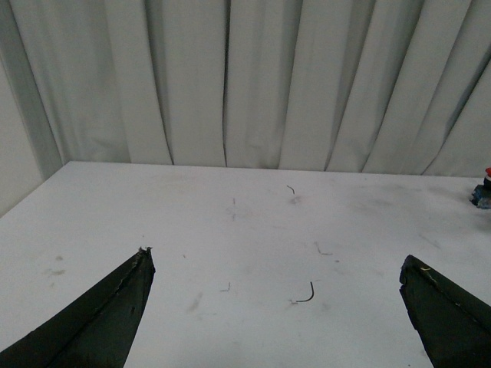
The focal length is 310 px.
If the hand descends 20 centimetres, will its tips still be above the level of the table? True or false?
True
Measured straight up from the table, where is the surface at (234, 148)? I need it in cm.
5.4 centimetres
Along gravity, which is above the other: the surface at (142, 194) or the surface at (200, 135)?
The surface at (200, 135)
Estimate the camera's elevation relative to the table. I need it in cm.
33.1 centimetres
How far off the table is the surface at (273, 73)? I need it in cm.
22.0 centimetres
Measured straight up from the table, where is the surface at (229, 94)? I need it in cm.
17.6 centimetres
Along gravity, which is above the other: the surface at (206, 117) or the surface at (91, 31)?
The surface at (91, 31)
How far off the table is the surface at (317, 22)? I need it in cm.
30.9 centimetres
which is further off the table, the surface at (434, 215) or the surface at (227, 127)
The surface at (227, 127)
